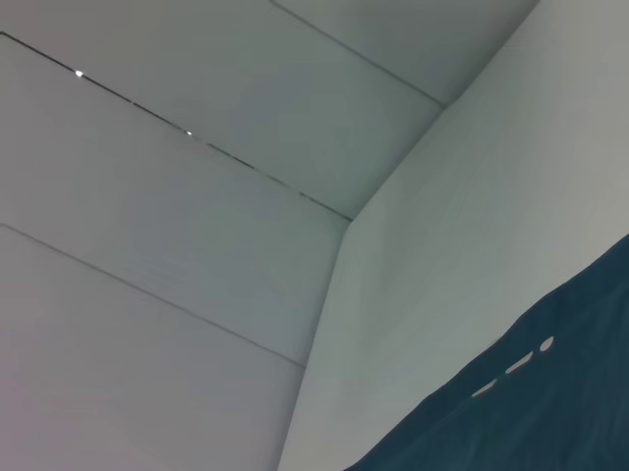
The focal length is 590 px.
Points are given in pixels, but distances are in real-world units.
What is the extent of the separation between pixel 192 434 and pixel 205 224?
15.80 inches

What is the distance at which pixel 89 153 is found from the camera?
44.86 inches

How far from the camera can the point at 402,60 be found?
3.378 feet

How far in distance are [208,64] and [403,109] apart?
37.0 cm

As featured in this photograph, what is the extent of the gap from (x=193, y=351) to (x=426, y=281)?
1.563 ft

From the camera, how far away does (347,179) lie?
124.8 centimetres

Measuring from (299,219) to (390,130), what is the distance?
0.932 feet

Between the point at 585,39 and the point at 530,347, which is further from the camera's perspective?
the point at 585,39

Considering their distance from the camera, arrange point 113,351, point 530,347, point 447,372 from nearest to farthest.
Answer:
point 530,347
point 447,372
point 113,351

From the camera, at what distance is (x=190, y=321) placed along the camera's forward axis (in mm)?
1069

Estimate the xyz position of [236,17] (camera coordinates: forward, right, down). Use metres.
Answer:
(1.033, -0.145, -0.381)

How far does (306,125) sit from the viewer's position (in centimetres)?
116.7

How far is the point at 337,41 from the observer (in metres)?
1.028

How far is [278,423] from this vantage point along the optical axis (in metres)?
1.042

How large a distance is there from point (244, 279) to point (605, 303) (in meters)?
0.807

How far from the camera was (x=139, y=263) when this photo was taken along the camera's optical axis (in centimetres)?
108.0

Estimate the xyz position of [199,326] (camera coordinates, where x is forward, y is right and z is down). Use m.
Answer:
(1.071, -0.218, 0.159)

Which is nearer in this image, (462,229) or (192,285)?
(462,229)

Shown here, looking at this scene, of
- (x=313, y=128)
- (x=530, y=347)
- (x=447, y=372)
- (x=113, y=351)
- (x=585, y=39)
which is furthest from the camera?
(x=313, y=128)

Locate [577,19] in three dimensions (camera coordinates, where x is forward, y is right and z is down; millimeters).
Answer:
(735, 314, -268)

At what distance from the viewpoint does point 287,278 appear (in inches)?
47.18

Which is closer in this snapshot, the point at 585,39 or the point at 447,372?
the point at 447,372

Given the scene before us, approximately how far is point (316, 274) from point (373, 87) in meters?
0.395
